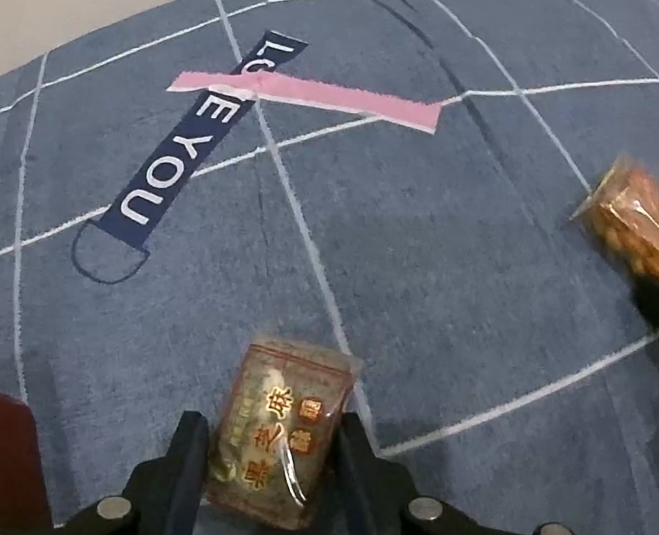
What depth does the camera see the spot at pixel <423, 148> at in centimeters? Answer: 17.6 cm
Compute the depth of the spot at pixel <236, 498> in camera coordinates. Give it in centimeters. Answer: 10.2 cm
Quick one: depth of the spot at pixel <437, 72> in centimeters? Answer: 19.8 cm
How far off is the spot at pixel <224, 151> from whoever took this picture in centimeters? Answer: 18.1 cm
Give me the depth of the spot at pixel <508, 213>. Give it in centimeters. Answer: 16.0 cm
